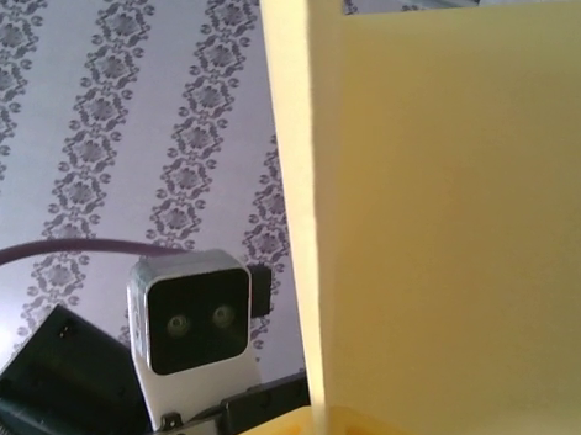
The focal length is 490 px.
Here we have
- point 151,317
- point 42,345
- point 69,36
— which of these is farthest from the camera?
point 69,36

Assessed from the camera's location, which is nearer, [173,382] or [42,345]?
[173,382]

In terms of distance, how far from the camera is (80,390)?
22.0cm

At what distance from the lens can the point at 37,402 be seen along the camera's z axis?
0.701 feet

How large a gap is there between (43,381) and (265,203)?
478mm

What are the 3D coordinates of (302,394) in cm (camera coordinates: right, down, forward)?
(0.5, 7.5, 20.0)

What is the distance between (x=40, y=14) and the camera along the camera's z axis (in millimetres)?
625

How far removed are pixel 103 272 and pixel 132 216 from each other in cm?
8.7

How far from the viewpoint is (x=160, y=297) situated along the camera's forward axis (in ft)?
0.551

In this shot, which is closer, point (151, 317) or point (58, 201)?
point (151, 317)

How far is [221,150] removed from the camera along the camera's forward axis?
664 mm

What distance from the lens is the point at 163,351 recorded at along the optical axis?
17.4 centimetres

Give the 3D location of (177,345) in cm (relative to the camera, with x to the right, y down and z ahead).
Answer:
(-4.1, 4.6, 17.6)

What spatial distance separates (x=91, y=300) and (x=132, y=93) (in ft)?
0.919

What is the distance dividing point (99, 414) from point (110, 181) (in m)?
0.475

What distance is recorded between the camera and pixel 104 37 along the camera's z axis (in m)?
0.636

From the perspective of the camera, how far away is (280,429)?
2.88 inches

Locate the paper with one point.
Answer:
(521, 219)
